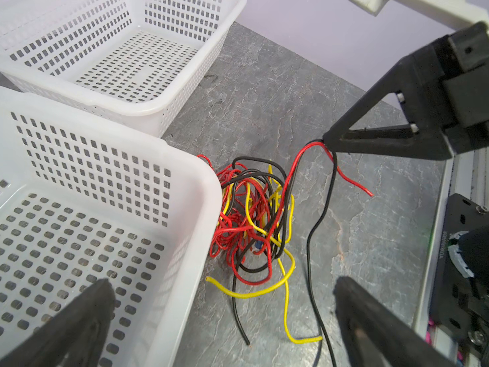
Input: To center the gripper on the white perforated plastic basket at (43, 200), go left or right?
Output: left
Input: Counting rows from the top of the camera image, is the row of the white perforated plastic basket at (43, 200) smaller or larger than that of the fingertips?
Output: Smaller.
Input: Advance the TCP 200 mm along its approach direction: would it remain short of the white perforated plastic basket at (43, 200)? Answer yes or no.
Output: No.
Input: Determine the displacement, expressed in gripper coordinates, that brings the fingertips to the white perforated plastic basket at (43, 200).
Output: 197 mm to the left, 59 mm down and 151 mm forward.
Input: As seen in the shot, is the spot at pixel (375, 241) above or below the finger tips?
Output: Above.
